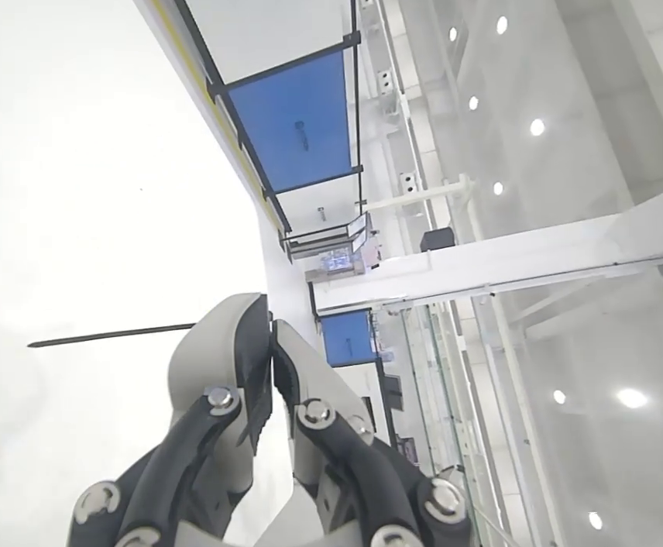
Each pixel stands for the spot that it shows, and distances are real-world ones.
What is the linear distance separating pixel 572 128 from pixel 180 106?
4.09 metres

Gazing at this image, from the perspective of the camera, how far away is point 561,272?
3.50 meters

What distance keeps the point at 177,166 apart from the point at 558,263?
3.78m

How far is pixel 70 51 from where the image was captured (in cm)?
24.3

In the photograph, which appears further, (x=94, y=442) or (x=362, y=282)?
(x=362, y=282)

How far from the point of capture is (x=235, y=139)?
2707 mm

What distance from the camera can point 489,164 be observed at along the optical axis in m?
4.80

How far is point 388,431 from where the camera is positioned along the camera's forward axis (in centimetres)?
114.2

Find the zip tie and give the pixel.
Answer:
[112,335]

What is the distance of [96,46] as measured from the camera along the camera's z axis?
10.91 inches

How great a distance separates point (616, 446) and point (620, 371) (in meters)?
0.69

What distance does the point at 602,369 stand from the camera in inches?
141.95

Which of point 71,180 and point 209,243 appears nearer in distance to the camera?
point 71,180

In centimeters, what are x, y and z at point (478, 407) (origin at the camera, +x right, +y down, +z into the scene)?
(188.3, 176.4, 477.5)

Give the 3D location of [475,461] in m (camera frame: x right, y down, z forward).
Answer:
(1.833, 2.426, 4.600)

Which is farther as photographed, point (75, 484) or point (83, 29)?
point (83, 29)

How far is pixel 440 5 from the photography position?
17.457 ft

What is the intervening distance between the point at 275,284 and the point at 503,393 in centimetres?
320.3
